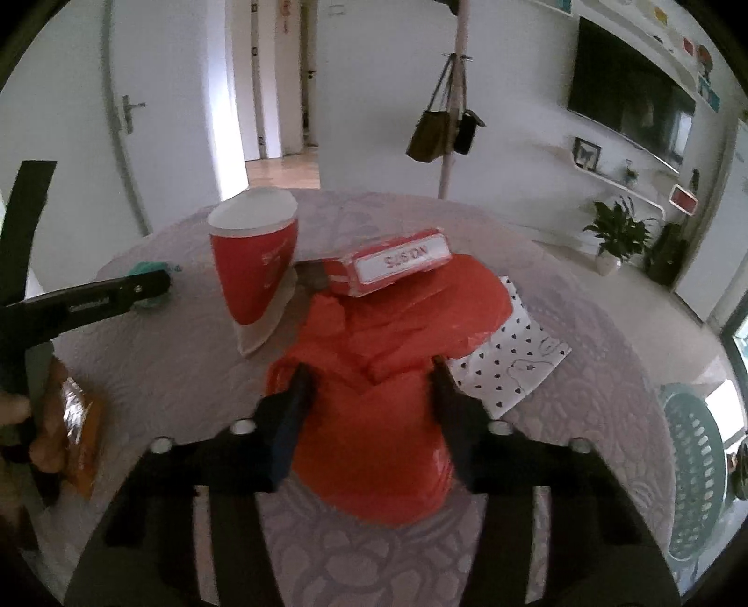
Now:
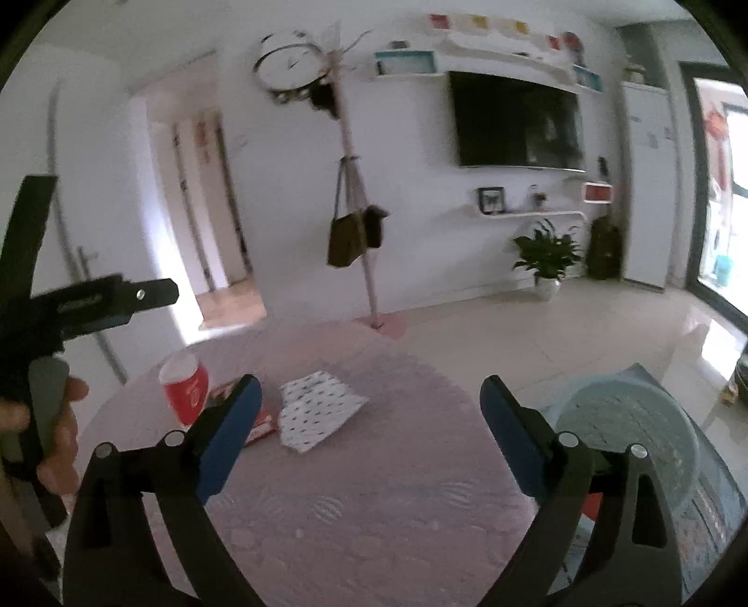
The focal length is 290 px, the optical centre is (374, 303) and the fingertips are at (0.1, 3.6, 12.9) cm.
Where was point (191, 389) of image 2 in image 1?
[272, 255]
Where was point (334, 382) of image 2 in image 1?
[520, 301]
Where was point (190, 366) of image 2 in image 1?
[280, 210]
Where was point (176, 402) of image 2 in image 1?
[231, 270]
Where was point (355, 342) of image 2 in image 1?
[518, 245]
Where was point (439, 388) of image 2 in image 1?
[625, 349]
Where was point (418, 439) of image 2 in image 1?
[614, 416]
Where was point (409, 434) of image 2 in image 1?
[606, 407]
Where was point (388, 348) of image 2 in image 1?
[562, 271]
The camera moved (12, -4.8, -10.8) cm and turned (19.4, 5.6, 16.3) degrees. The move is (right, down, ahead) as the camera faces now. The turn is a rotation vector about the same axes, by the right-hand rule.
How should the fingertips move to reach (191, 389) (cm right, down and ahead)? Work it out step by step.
Match in image 1: (272, 255)
Lens distortion: too large to triangulate
Estimated depth ≈ 23.6 cm
Right of the camera ≈ -18.1 cm
Down from the camera ≈ 8.5 cm
From the fingertips = (right, down, depth) − fingertips = (-18.1, 8.5, 23.6) − (0.1, 3.6, 12.9) = (-18.2, 4.9, 10.7) cm
Between the fingers? no
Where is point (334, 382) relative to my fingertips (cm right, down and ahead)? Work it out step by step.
Match in image 1: (520, 301)
Lens distortion: small
With the camera's turn undone = (520, 301) rotated by (-19.4, -5.6, -16.3) degrees = (498, 362)
Parallax in x = 498 − 334 = 164 px
Pixels from centre = 498 − 374 = 124 px
Depth = (focal length × move right − pixels from centre × move ahead) ÷ parallax = (290 × 12 − 124 × (-10.8)) ÷ 164 = (3480 − (-1339.2)) ÷ 164 = 4819.2 ÷ 164 = 29.4 cm
Right of the camera ≈ -4.1 cm
Down from the camera ≈ 8.2 cm
From the fingertips = (right, down, depth) − fingertips = (-4.1, 8.2, 29.4) − (0.1, 3.6, 12.9) = (-4.2, 4.6, 16.5) cm
Between the fingers? no
